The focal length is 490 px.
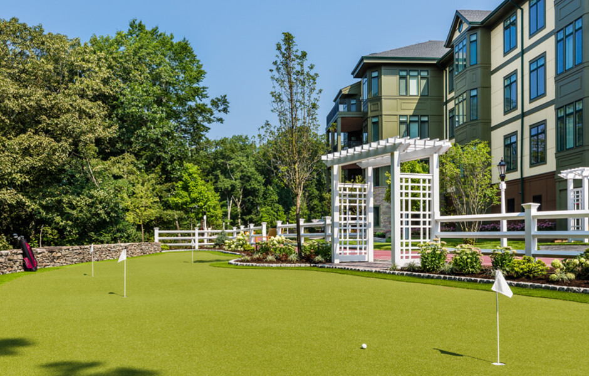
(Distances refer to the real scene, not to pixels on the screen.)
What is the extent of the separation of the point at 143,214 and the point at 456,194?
1537cm

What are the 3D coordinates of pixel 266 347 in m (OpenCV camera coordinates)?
(-0.28, 1.61, 4.96)

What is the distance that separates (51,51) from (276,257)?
16770mm

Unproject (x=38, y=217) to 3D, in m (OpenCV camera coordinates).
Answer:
(-11.98, 1.36, 23.03)

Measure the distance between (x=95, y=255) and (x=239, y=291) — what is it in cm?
1227

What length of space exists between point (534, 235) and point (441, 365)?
7157mm

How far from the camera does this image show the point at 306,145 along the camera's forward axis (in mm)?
15773

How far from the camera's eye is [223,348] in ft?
16.2

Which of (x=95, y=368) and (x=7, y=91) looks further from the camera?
(x=7, y=91)

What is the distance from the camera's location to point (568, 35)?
19.6m

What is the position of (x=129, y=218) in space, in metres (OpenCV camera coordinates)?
(-8.21, 1.51, 24.47)

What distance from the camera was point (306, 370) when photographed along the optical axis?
13.8 feet

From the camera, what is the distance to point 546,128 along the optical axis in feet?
70.4

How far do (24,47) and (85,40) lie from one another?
6750mm

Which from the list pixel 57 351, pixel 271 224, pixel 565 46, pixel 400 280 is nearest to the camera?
pixel 57 351

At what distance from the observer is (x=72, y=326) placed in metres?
6.04

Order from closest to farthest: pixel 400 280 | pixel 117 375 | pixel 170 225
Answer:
pixel 117 375
pixel 400 280
pixel 170 225

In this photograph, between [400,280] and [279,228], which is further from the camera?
[279,228]

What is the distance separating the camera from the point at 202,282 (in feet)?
34.9

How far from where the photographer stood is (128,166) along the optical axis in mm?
27312

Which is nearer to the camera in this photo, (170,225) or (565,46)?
(565,46)

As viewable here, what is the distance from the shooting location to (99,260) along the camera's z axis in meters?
19.5

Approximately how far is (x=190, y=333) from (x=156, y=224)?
80.8ft
